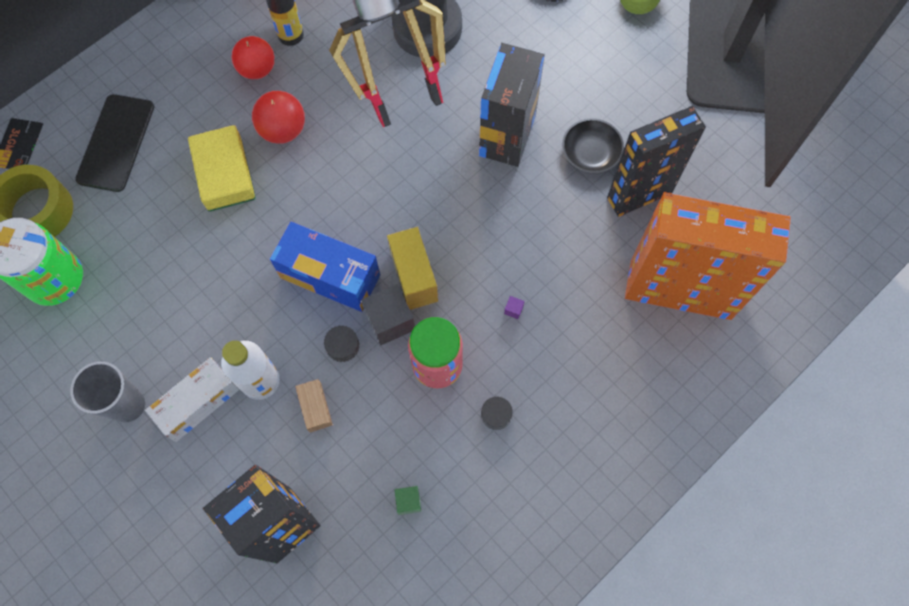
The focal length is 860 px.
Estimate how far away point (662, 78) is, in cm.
134.6
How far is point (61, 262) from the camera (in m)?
1.172
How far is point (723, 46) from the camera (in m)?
1.352
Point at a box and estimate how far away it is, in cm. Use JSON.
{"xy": [191, 400], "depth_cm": 113.5}
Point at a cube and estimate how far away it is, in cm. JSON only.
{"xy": [407, 500], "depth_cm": 110.4}
